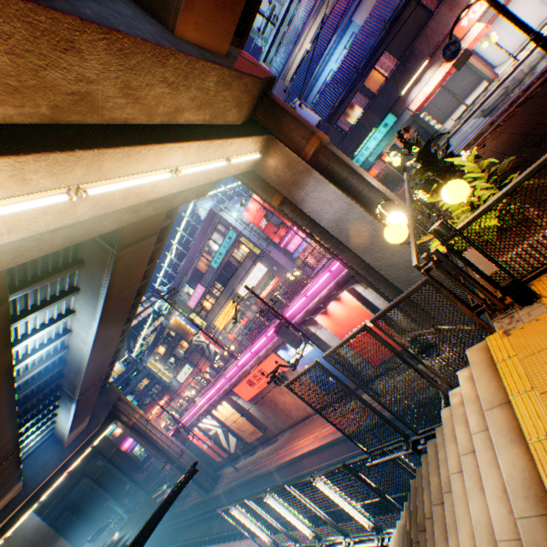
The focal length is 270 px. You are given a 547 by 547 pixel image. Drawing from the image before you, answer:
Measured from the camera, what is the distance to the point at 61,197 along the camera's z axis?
14.0 ft

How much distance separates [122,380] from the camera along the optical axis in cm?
5962

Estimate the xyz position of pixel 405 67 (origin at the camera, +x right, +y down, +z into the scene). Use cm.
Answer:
(840, -1314, 1741)

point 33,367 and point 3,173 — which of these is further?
point 33,367

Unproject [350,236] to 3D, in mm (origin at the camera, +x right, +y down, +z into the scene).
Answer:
(3062, -1472, 10828)

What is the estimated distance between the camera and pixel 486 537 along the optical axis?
2.67 meters

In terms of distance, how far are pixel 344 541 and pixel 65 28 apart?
1268 centimetres

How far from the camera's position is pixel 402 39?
17891mm

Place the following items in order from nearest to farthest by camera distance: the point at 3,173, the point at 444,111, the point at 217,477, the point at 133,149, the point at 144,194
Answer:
the point at 3,173 → the point at 133,149 → the point at 144,194 → the point at 444,111 → the point at 217,477

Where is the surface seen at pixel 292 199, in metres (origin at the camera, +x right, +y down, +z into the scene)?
(0.78, -2.99, 11.05)

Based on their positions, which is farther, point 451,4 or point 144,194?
point 451,4

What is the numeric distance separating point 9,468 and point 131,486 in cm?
4160

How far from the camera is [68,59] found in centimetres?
376

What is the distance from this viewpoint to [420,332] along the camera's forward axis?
4.44 m

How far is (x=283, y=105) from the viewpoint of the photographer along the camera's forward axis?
10516 millimetres

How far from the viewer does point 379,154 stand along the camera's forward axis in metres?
20.3

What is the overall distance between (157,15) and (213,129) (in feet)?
7.98

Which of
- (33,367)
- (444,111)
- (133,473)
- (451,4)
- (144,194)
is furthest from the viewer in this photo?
(133,473)

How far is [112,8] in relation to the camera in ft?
15.3

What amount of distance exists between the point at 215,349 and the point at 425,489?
4140 centimetres

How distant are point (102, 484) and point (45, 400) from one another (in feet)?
135

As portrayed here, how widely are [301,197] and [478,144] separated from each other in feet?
22.1
